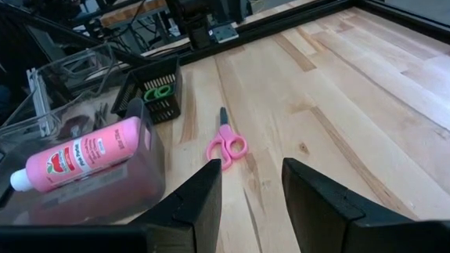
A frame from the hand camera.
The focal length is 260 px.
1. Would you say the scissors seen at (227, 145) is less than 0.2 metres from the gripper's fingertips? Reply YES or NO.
NO
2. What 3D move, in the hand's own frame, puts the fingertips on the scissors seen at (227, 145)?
0.019 metres left / 0.087 metres down / 0.226 metres forward
